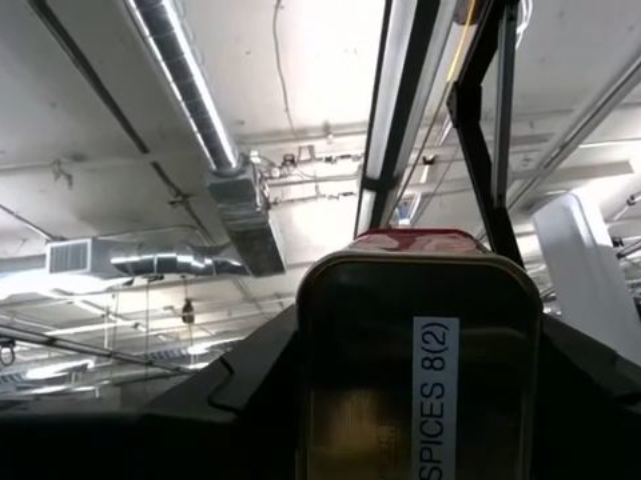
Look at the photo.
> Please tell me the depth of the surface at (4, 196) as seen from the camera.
Approx. 3.16 m
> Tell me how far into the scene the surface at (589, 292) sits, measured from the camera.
Approx. 3.15 m
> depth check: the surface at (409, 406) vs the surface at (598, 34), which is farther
The surface at (598, 34)
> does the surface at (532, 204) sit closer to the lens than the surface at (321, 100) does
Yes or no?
No
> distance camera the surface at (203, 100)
Approx. 2.20 m
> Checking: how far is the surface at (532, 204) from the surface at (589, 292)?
Approx. 1.03 m
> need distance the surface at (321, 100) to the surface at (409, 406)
Approx. 2.63 m
